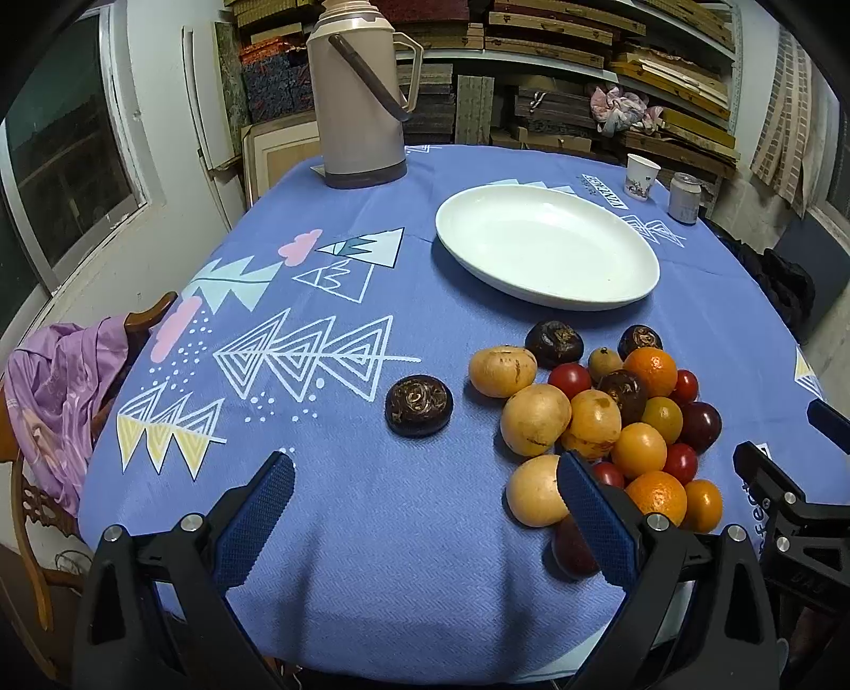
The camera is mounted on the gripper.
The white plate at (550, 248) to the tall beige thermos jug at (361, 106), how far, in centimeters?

37.2 cm

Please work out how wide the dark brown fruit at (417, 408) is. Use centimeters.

4.3 cm

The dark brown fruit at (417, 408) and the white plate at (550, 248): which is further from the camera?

the white plate

